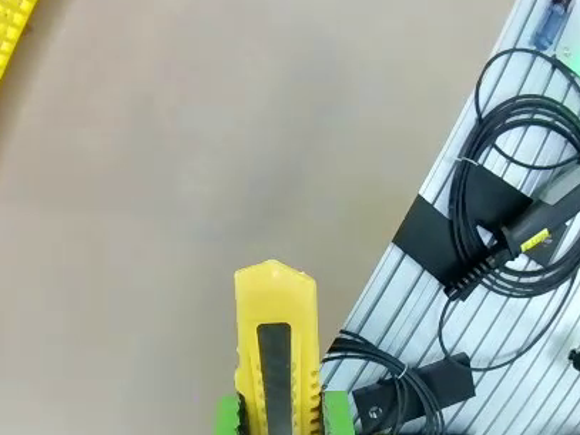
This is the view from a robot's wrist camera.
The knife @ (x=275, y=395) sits 12.9 cm from the camera.
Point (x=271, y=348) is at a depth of 13.0 cm.
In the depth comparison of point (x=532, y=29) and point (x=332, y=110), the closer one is point (x=332, y=110).
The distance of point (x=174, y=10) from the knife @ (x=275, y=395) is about 33.9 cm.
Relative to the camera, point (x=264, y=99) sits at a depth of 39.7 cm.
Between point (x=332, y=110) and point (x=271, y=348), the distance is 29.9 cm.
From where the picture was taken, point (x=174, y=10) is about 38.0 cm away.
